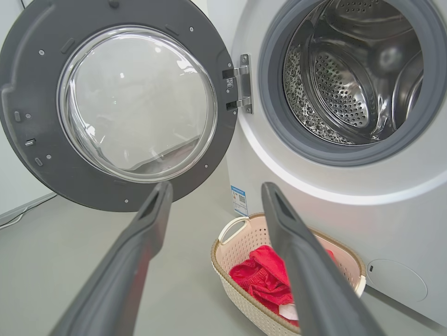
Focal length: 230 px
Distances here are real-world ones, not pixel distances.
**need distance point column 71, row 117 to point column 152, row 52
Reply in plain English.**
Close to 18.2 centimeters.

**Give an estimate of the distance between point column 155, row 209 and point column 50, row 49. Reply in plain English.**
Around 40.3 centimeters.

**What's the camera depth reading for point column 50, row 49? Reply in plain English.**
Around 34.2 centimeters.

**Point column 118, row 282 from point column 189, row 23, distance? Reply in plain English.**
approx 52.3 centimeters

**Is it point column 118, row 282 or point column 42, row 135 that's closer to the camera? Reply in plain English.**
Point column 118, row 282, I think.

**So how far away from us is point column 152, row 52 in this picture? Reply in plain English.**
About 41.2 centimeters from the camera.

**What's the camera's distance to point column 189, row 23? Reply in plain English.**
I'd estimate 47.1 centimeters.

